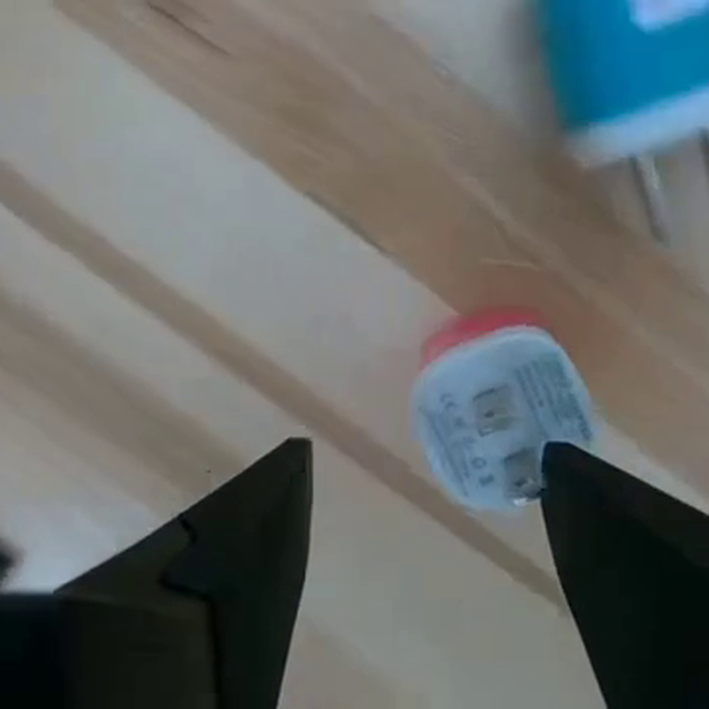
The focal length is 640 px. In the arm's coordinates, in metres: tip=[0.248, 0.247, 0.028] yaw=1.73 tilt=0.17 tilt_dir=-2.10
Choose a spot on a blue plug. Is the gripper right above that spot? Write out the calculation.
Blue plug: pixel (664, 71)
Going straight down, the gripper lands at: (432, 464)
Error right in the image: about 0.032 m
Error up in the image: about 0.063 m
Image right, in the arm's axes = (cos(yaw), sin(yaw)) = (cos(1.73), sin(1.73)) = (-0.159, 0.987)
Image up, in the arm's axes = (-sin(yaw), cos(yaw)) = (-0.987, -0.159)
Move = error right * image right + error up * image up = 0.032 * (-0.159, 0.987) + 0.063 * (-0.987, -0.159) = (-0.067, 0.022) m
Target = tip + move = (0.248, 0.247) + (-0.067, 0.022) = (0.181, 0.269) m
Length of the move = sqrt((-0.067)^2 + 0.022^2) = 0.071 m
Lined up (within 0.02 m)? 0.071 >= 0.02, so no
